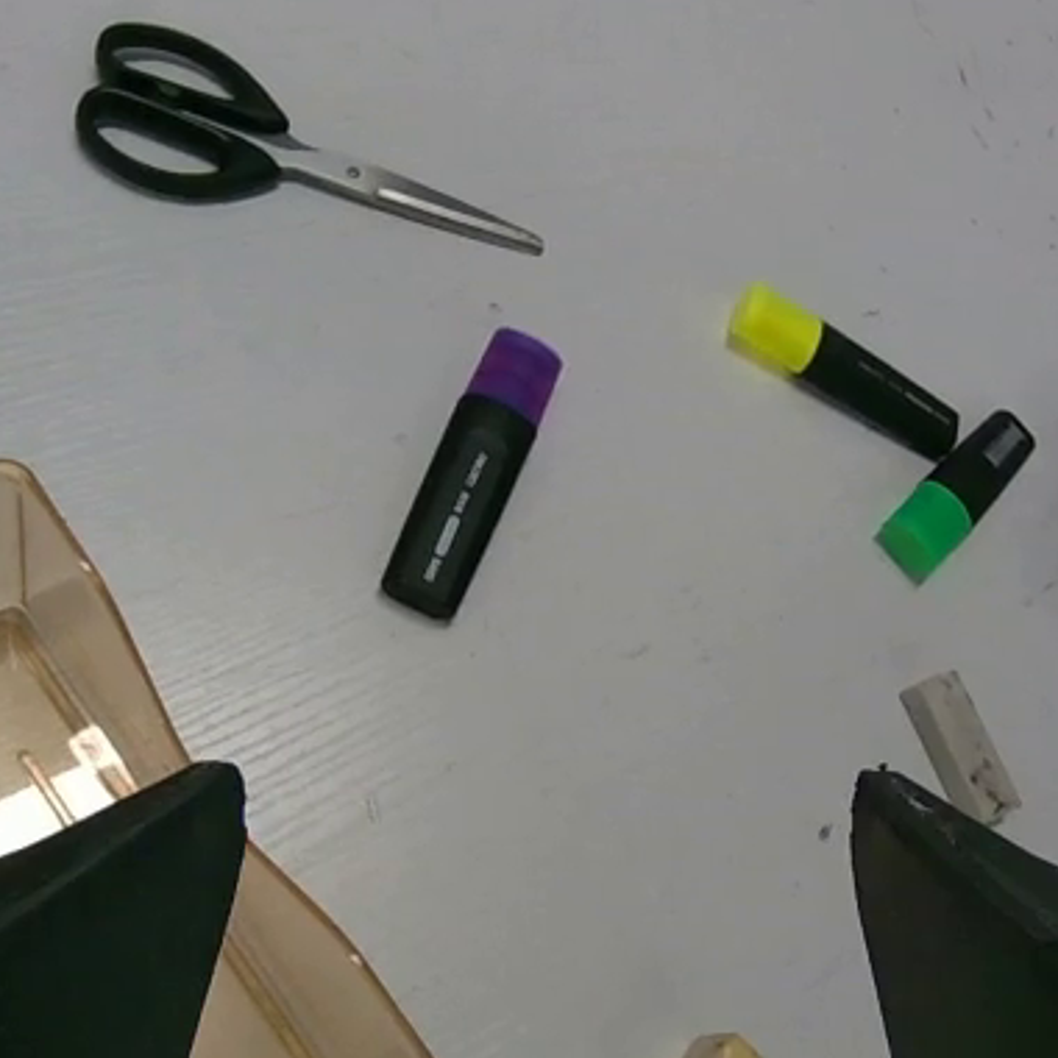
1. Now find how far the purple-capped marker at (494, 424) is from the scissors at (135, 101). (Unit: meters) Number only.
0.154
2. Find the depth of the scissors. (Unit: meters) Number only.
0.343
3. If I'm looking through this camera, how far away is the purple-capped marker at (494, 424) (meters)? Number only.
0.342
